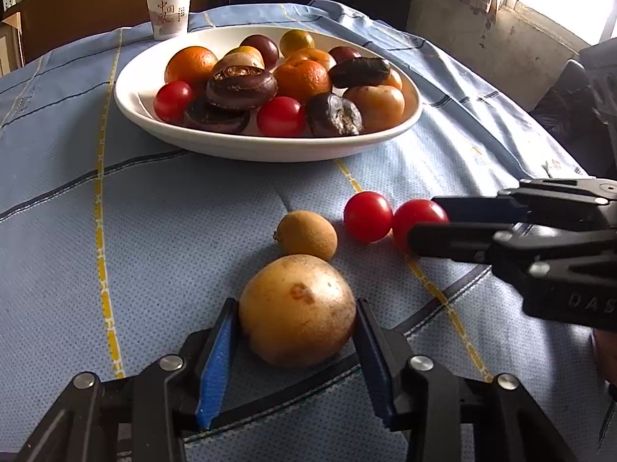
From where this photo was taken, how far away is the small tan fruit at [307, 236]?
A. 2.0 centimeters
B. 3.7 centimeters
C. 13.2 centimeters
D. 7.0 centimeters
C. 13.2 centimeters
Would the large tan round fruit at [297, 309] go between two walls 10 centimeters apart?
A. Yes
B. No
A. Yes
Of the white bowl and the paper cup, which one is farther from the camera?
A. the white bowl
B. the paper cup
B. the paper cup
